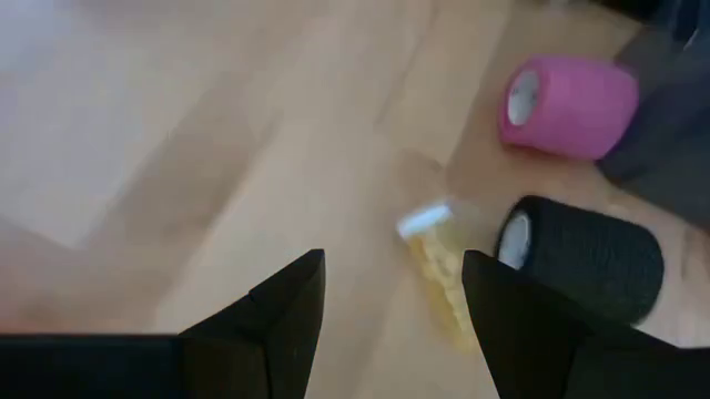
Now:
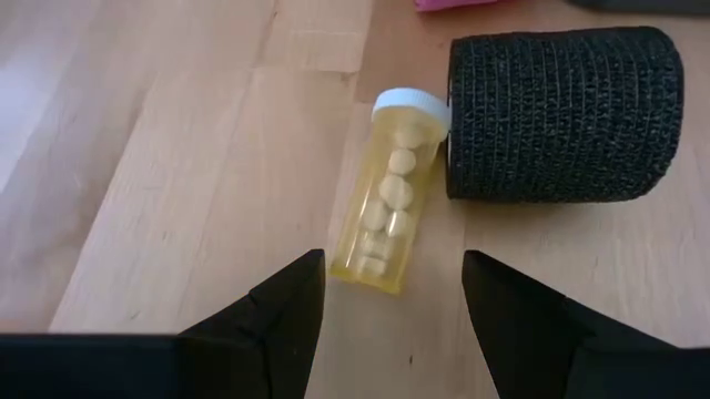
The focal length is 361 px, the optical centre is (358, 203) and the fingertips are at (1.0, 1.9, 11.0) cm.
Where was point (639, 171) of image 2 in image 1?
[632, 304]
